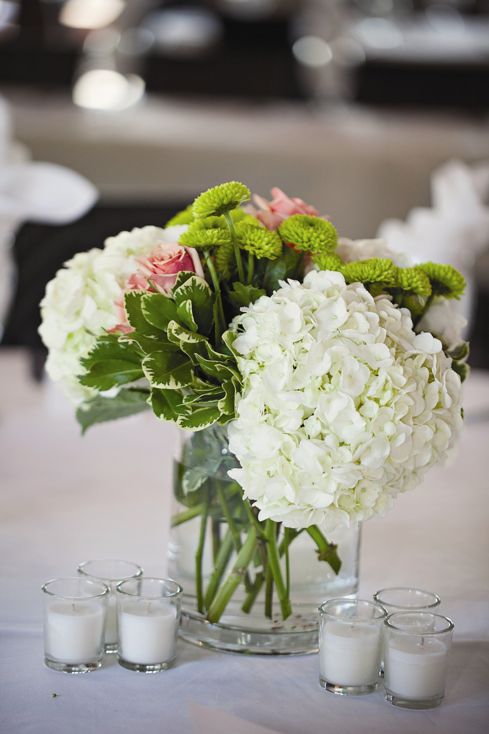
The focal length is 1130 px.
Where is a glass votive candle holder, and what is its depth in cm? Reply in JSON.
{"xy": [75, 623], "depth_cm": 76.7}
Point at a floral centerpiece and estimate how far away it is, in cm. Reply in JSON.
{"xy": [267, 372], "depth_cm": 72.9}
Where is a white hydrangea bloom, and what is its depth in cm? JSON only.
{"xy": [336, 403], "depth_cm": 71.6}
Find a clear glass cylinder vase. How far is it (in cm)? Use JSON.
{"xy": [205, 558], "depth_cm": 83.5}
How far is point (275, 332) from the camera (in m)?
0.73
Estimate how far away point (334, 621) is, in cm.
76.7
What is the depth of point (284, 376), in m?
0.72
